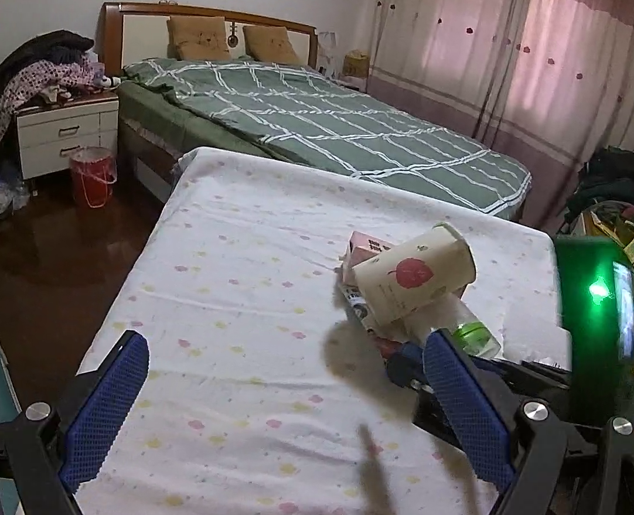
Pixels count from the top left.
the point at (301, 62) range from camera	2.70 m
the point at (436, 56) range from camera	2.88 m
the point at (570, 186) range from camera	2.42 m
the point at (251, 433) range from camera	0.21 m
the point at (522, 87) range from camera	2.52 m
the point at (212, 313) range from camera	0.29 m
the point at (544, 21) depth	2.14 m
